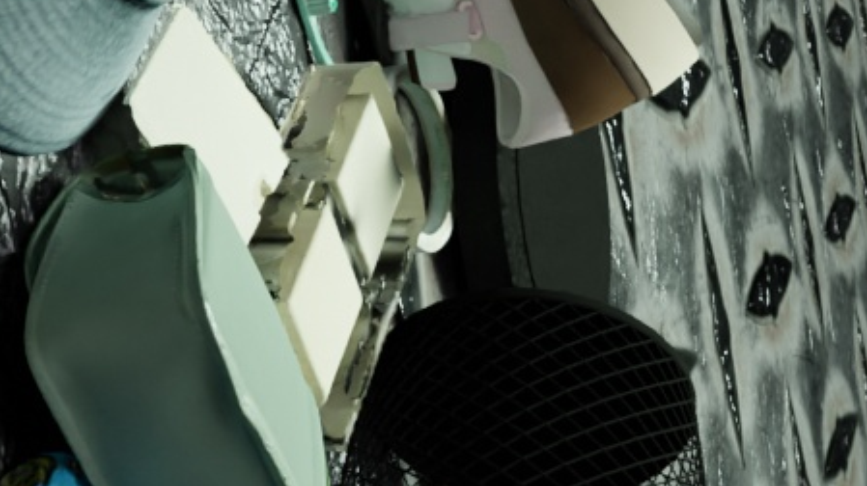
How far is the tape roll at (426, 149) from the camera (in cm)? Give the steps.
Endpoints: (407, 69), (435, 254)
Physical size ≈ 9.2 cm
Size in the image = √((435 - 407)² + (254 - 69)²) = 187 px
Focal length ≈ 1770 px
Distance = focal length · physical size / size in the image = 1770 · 9.2 / 187 = 87.1 cm
